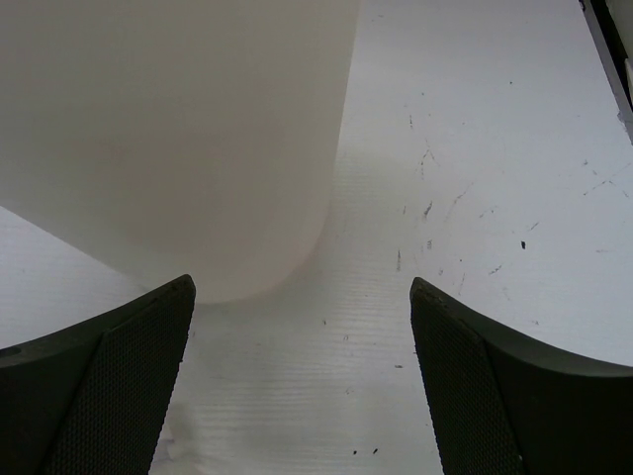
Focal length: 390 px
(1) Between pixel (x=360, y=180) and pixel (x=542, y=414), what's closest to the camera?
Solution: Pixel (x=542, y=414).
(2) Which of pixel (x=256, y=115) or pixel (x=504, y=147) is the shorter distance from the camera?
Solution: Pixel (x=256, y=115).
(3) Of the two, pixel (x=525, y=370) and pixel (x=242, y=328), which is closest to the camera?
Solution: Pixel (x=525, y=370).
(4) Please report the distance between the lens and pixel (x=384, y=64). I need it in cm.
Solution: 33.2cm.
